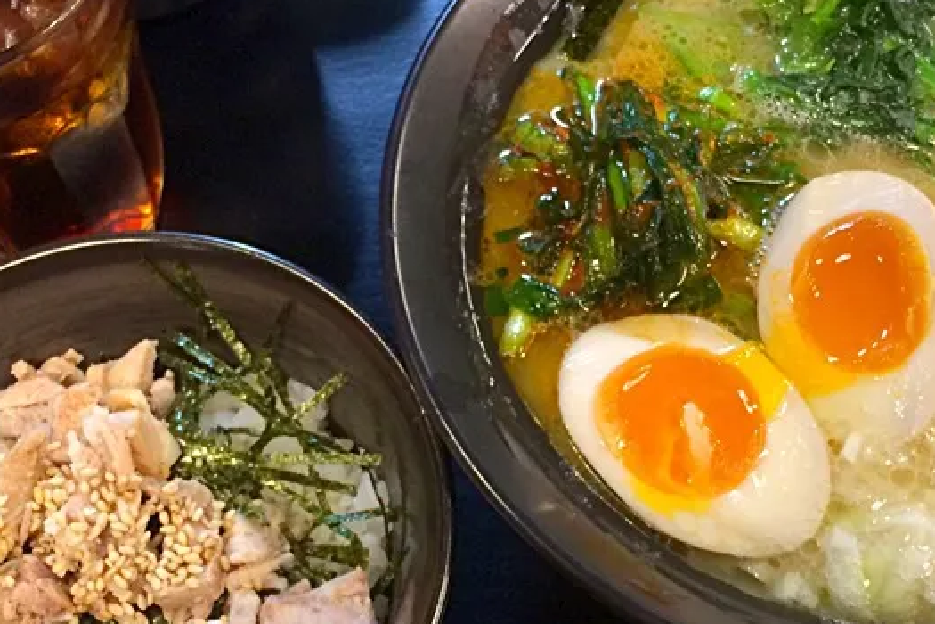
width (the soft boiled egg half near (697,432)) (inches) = 1.6
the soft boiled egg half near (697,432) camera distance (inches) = 12.2
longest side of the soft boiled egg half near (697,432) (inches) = 2.3
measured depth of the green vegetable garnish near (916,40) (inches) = 14.3
